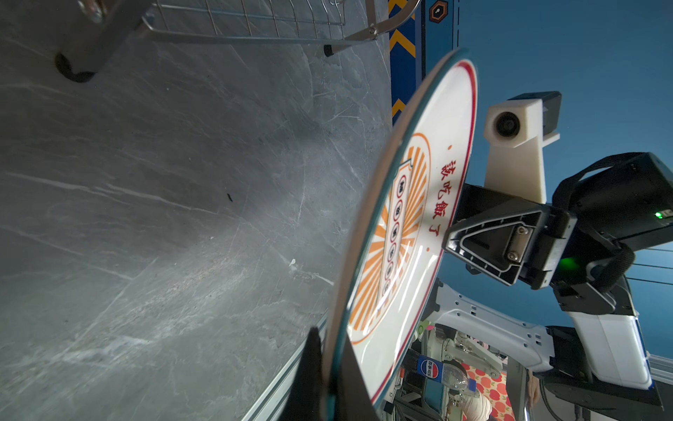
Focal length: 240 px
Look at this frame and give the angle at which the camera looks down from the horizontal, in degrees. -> 31 degrees
